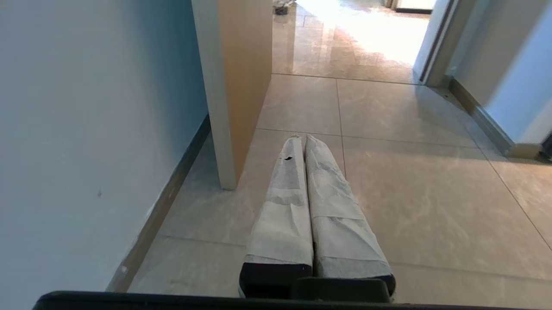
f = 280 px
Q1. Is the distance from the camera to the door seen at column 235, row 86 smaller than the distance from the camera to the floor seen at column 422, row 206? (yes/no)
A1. yes

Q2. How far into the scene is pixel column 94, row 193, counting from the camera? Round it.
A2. about 60 cm

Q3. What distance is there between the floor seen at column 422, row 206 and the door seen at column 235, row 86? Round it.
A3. about 76 cm

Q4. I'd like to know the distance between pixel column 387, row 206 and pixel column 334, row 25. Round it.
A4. about 222 cm

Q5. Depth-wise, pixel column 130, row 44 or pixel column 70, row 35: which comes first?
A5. pixel column 70, row 35

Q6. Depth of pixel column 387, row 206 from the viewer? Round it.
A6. about 98 cm

